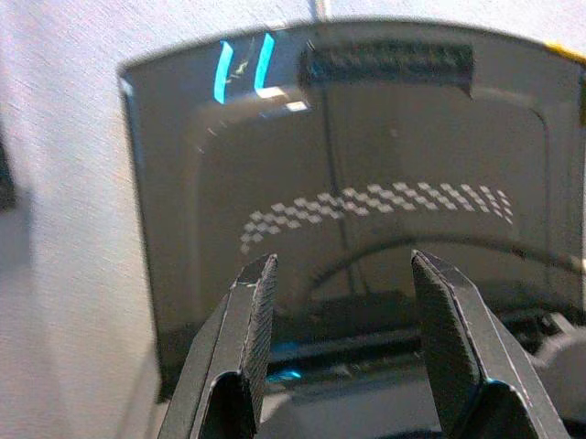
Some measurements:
[request] Find the depth of pixel (143, 157).
[reply] 10.7 inches
[request] Could you tell me how far apart pixel (366, 65) and pixel (139, 160) really are?
[reply] 7.4 inches
[request] Could you estimate how far pixel (139, 160) is from the camera?
[reply] 10.7 inches
[request] Work out how far pixel (363, 364) is from the camera's viewpoint.
[reply] 12.5 inches
[request] what is distance of pixel (379, 77) to the camera
[reply] 11.6 inches
